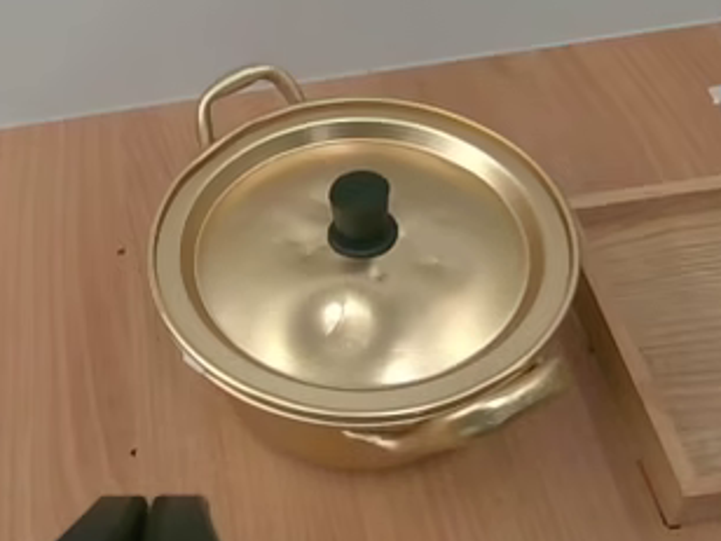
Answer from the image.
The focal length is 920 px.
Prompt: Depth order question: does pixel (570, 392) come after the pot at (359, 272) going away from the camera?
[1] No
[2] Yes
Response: [2] Yes

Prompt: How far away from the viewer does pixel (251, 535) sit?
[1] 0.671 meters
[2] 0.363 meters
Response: [2] 0.363 meters

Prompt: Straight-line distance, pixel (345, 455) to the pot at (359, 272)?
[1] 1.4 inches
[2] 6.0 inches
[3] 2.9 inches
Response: [3] 2.9 inches

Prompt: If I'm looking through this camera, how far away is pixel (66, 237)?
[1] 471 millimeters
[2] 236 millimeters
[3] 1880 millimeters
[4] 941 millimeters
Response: [1] 471 millimeters

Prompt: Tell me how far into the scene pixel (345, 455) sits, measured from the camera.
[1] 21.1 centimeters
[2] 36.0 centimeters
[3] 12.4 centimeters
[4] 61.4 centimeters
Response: [2] 36.0 centimeters

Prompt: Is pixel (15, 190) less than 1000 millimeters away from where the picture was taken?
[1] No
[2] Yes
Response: [2] Yes

